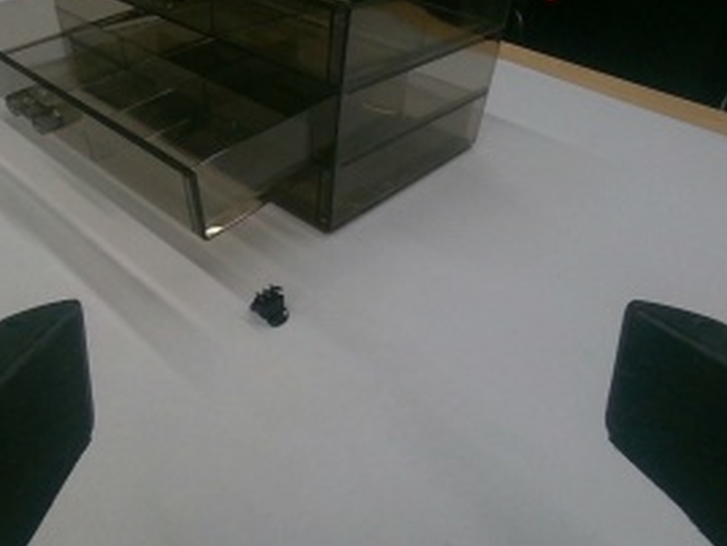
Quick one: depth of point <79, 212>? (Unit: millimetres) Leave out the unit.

275

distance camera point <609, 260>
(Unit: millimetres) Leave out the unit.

296

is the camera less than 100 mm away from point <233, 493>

Nope.

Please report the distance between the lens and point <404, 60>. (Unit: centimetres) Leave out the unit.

26.4

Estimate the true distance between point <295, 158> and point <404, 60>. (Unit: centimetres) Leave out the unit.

6.7

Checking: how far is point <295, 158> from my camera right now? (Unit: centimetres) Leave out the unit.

24.4

